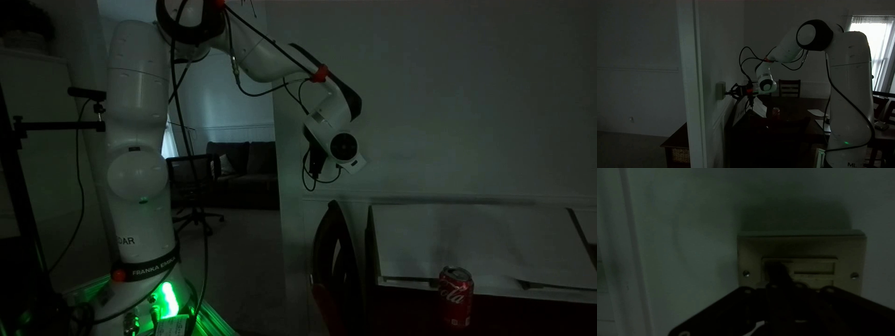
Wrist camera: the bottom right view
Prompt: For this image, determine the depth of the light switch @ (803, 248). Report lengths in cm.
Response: 16.8 cm

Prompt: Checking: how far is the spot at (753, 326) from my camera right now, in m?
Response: 0.123 m

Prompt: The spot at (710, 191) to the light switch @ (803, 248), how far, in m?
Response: 0.115 m

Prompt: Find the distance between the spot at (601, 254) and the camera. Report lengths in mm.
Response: 231 mm

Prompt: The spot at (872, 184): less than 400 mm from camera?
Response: yes

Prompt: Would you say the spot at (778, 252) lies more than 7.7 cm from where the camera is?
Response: yes

